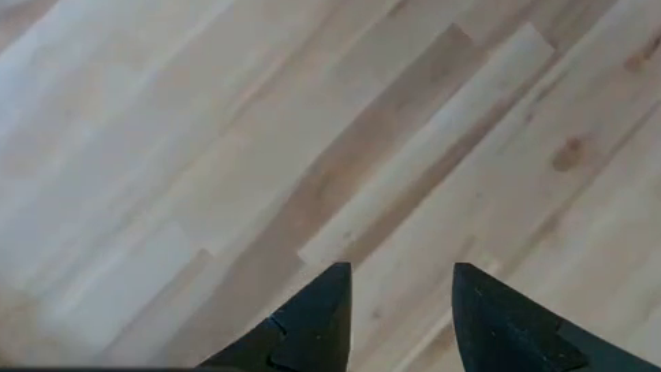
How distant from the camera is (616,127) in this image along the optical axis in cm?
37.4

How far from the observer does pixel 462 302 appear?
0.093 metres

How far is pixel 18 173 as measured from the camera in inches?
14.10

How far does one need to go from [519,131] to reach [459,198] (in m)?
0.079

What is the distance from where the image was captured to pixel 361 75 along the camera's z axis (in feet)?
1.212

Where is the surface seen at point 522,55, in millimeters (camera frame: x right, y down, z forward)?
(166, -113, 374)

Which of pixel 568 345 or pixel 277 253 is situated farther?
pixel 277 253

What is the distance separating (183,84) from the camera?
1.196ft

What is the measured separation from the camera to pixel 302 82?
14.47 inches

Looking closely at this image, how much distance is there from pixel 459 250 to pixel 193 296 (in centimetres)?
22.2

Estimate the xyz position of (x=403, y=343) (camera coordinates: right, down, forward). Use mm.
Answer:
(62, 133, 363)

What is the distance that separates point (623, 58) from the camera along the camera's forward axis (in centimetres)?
37.6

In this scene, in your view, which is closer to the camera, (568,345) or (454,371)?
(568,345)

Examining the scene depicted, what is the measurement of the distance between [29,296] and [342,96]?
29.0cm

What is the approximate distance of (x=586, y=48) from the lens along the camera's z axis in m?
0.376

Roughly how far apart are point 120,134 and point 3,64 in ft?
0.327

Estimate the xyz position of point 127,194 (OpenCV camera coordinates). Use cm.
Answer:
(-15.8, 0.7, 36.0)

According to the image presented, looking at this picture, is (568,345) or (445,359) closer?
(568,345)

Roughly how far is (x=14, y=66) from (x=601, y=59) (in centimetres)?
48.2

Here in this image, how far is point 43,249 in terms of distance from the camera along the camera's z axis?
1.170 ft

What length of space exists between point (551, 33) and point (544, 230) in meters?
0.172
